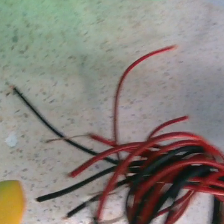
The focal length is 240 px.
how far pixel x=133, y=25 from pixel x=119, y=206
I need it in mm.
I get 170 millimeters.

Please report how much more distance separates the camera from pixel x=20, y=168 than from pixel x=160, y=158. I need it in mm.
Estimated 32 millimeters.

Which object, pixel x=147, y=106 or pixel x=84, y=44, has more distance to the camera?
That's pixel x=147, y=106.

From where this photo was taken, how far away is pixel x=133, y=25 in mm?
Looks like 233 millimeters.

